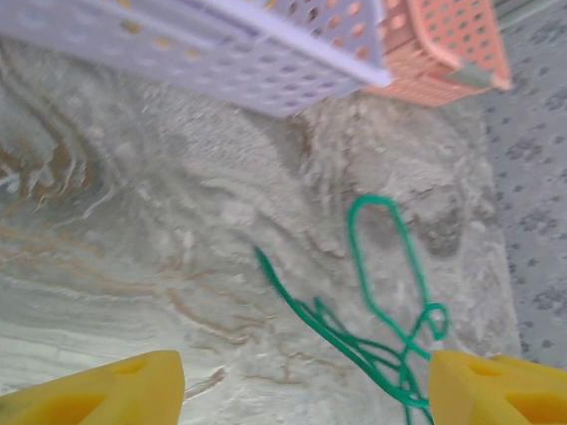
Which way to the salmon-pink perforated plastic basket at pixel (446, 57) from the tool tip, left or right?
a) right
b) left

a

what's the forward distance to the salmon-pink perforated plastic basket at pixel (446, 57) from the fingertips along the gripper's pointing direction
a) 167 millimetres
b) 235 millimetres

b

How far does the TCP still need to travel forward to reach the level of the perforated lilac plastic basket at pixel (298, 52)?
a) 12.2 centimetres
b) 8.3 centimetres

a

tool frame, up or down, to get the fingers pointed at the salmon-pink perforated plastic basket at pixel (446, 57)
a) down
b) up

b

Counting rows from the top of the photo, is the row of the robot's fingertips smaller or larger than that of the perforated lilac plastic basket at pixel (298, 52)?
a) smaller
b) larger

b

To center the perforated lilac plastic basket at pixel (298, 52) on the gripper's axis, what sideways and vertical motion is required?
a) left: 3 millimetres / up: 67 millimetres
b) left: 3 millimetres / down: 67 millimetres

a

